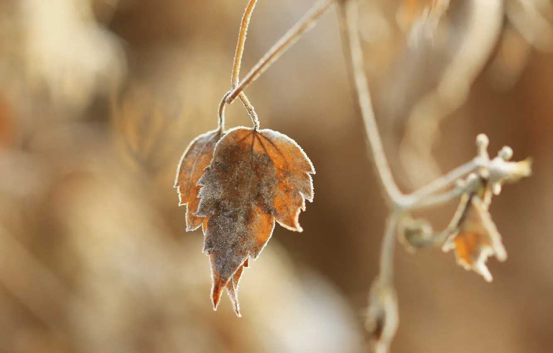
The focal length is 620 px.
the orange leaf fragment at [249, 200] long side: 3.4 centimetres
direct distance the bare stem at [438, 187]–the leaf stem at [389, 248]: 2.4 centimetres
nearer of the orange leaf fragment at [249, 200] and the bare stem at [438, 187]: the orange leaf fragment
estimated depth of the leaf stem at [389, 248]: 16.5 centimetres
